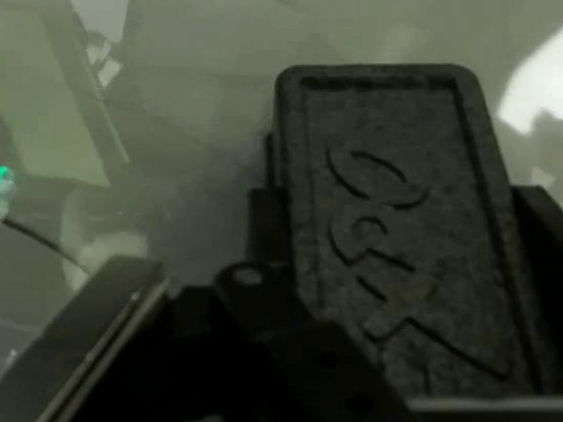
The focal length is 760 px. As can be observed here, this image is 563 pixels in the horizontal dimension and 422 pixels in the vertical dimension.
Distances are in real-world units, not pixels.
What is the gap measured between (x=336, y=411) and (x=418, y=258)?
0.07 meters

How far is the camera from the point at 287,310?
0.11 metres

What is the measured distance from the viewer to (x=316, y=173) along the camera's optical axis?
0.16 meters

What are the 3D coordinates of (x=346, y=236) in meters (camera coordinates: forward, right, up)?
(0.148, 0.013, -0.005)

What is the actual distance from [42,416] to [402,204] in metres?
0.09

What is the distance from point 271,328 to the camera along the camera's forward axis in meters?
0.11

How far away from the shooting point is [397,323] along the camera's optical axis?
138 millimetres

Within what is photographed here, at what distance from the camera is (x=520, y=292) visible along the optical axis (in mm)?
142

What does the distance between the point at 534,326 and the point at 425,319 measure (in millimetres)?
19

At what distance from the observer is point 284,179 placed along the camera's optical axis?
16.0cm

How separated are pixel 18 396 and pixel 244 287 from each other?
0.128ft

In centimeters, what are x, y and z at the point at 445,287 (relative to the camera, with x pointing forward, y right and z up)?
(14.4, 3.1, -1.4)

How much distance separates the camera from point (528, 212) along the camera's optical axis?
15.5 cm

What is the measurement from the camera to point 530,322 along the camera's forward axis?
0.14 metres
